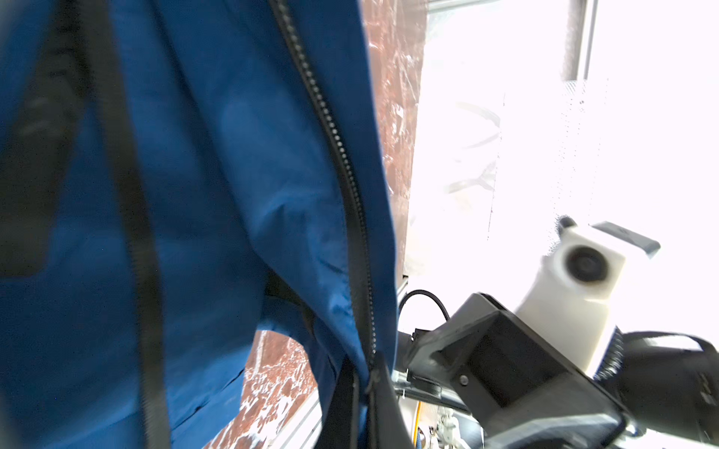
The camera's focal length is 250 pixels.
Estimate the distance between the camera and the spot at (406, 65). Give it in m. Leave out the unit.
0.52
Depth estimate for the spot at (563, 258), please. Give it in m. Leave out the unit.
0.15
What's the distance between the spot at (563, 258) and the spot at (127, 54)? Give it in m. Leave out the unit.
0.21
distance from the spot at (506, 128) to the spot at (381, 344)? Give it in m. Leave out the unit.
0.69
